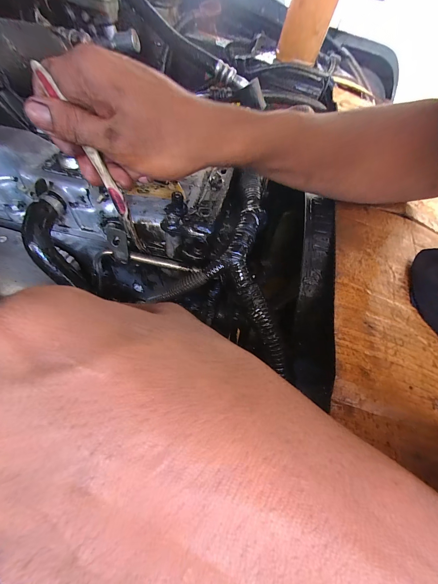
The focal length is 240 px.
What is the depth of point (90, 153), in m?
0.208
